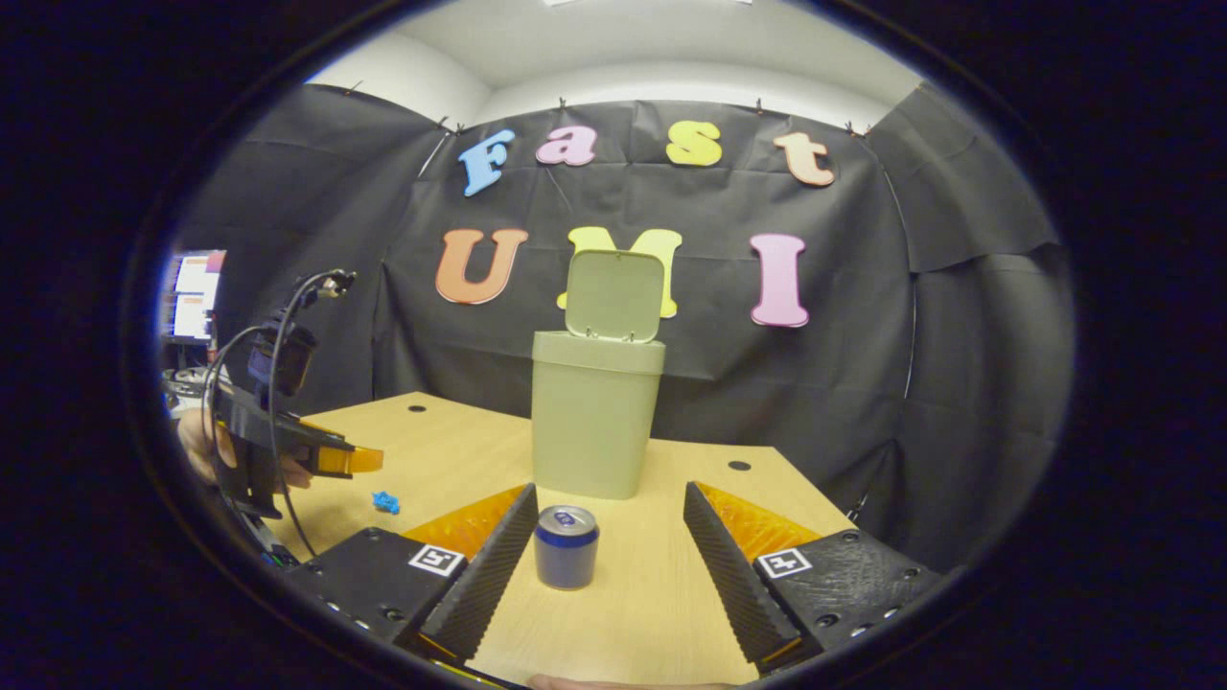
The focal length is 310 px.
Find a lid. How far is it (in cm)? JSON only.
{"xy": [615, 279], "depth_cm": 58.9}
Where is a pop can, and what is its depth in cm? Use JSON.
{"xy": [564, 535], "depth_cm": 22.6}
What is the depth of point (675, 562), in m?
0.30
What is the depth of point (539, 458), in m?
0.46
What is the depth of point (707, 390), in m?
0.79
